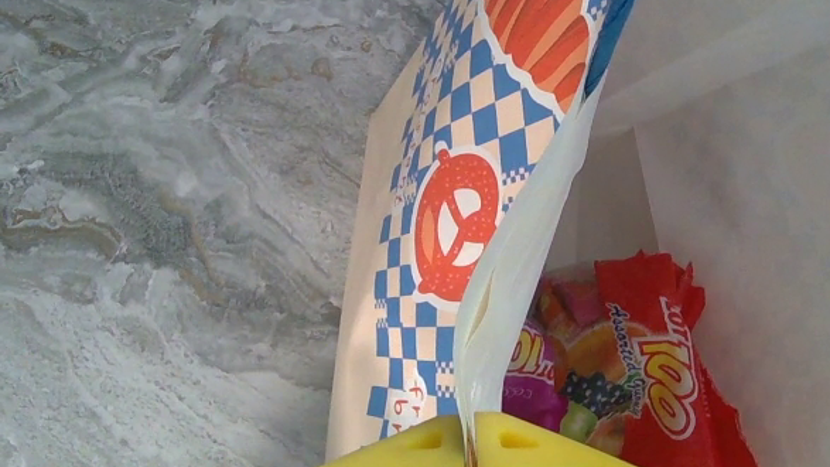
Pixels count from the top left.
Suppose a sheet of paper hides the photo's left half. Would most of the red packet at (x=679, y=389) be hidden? no
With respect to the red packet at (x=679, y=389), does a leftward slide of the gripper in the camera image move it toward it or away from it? away from it
